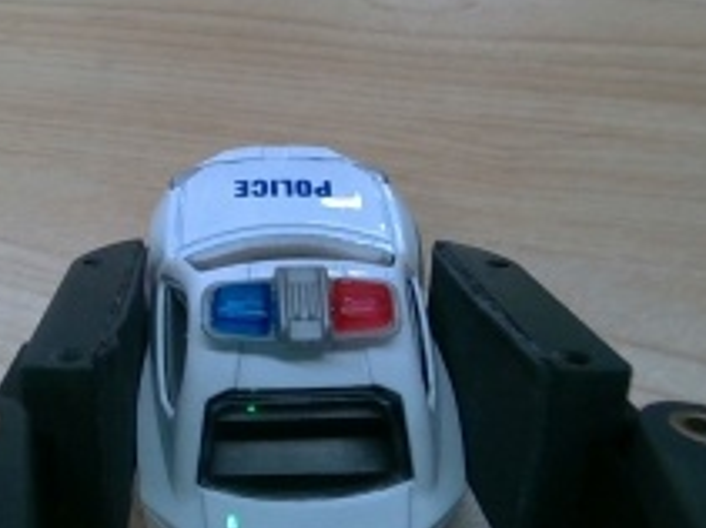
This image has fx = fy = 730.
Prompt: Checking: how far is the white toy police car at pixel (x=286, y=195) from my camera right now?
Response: Roughly 91 mm.

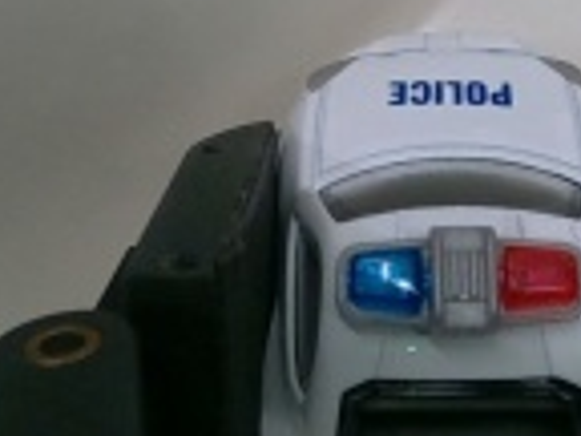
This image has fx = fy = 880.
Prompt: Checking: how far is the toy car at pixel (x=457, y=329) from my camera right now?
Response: Roughly 82 mm.

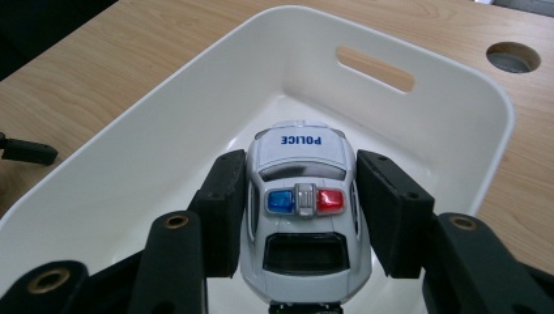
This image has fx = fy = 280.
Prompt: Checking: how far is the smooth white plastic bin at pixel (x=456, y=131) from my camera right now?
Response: Roughly 208 mm.

